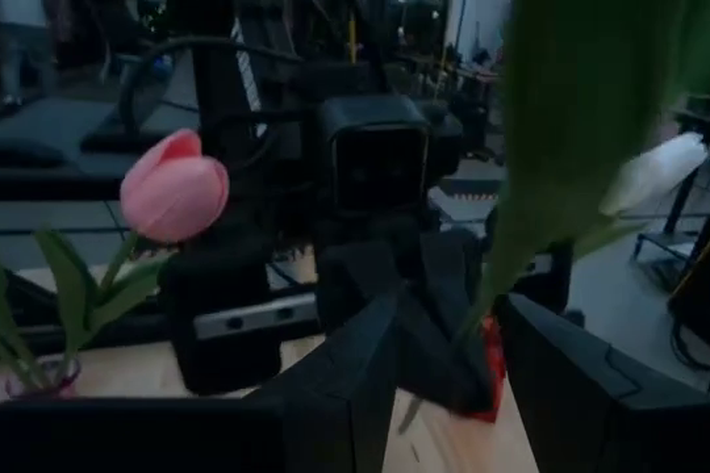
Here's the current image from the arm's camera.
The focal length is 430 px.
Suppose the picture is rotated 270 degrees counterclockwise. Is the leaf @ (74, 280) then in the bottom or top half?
top

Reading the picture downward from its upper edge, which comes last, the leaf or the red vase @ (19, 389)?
the red vase

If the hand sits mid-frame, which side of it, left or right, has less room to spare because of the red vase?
left

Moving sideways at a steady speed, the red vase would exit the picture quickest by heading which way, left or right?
left

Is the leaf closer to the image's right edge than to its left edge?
no

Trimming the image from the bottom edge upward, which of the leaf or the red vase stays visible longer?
the leaf

